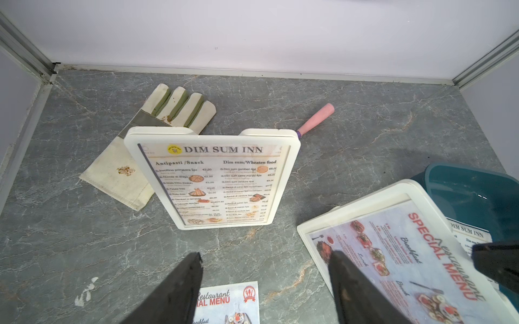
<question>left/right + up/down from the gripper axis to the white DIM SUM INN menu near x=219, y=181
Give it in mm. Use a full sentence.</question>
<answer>The alignment correction needed for the white DIM SUM INN menu near x=219, y=181 in the gripper's own frame is 53 mm left and 37 mm down.</answer>
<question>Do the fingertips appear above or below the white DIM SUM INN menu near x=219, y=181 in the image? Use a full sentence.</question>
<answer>In the image, the fingertips are below the white DIM SUM INN menu near x=219, y=181.</answer>
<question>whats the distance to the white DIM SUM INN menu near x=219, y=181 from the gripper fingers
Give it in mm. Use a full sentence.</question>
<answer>From the fingertips, the distance to the white DIM SUM INN menu near x=219, y=181 comes to 144 mm.</answer>
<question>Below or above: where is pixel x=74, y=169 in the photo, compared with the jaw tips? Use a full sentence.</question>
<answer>Pixel x=74, y=169 appears above the jaw tips in the photo.</answer>
